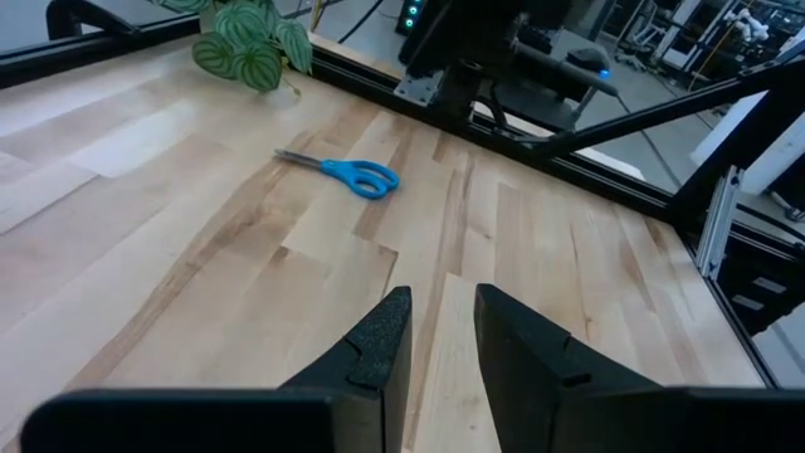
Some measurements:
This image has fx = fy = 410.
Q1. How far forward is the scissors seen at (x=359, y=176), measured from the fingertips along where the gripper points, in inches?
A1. That'd be 11.8 in.

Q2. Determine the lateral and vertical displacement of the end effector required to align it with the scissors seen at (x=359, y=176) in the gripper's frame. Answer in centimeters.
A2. It's 5.8 cm left and 3.2 cm down in the gripper's frame.

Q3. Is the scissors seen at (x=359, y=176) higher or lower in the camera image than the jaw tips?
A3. The scissors seen at (x=359, y=176) is higher in the camera image.

